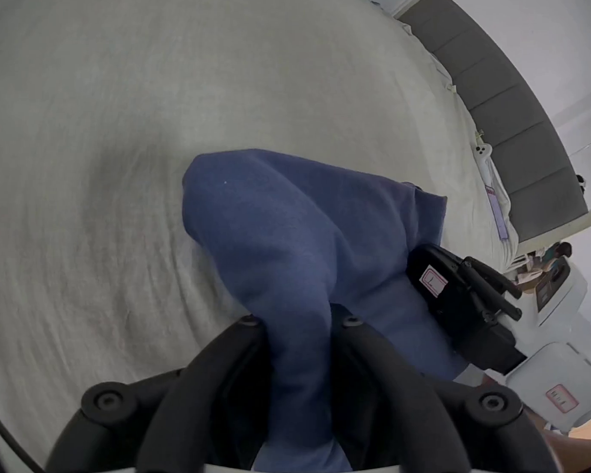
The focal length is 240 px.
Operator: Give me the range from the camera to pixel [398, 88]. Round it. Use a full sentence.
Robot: The range from the camera to pixel [398, 88] is 33 cm.
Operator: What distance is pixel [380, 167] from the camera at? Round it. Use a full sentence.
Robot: The distance between the lens and pixel [380, 167] is 23 cm.
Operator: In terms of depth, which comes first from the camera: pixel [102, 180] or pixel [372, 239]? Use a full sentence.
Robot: In the comparison between pixel [102, 180] and pixel [372, 239], the closer to the camera is pixel [102, 180].
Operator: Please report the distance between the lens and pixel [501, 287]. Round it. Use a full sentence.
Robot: The depth at pixel [501, 287] is 15 cm.
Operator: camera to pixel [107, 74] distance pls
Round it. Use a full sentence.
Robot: Judging by eye, pixel [107, 74] is 9 cm from the camera.
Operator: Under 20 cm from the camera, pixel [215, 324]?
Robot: yes
